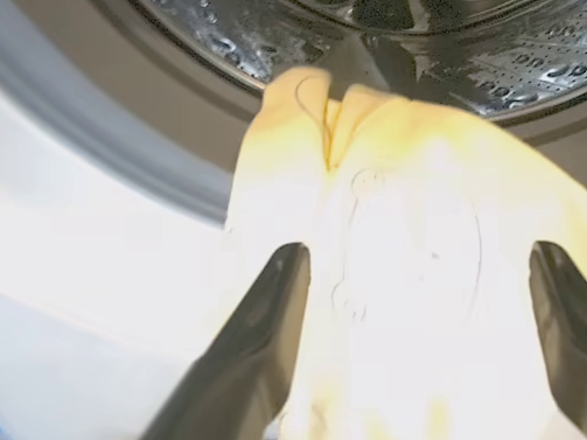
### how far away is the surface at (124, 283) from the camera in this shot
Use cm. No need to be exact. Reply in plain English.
About 29 cm.

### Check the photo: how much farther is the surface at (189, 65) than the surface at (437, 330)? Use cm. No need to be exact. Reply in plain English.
5 cm farther.

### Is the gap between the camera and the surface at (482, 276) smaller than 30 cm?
Yes.

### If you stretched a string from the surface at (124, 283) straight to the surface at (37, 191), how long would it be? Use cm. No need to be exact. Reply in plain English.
The distance is about 6 cm.

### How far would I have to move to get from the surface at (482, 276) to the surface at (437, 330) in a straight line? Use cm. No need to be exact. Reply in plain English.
About 3 cm apart.

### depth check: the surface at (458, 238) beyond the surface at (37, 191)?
No.

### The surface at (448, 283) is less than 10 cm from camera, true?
No.

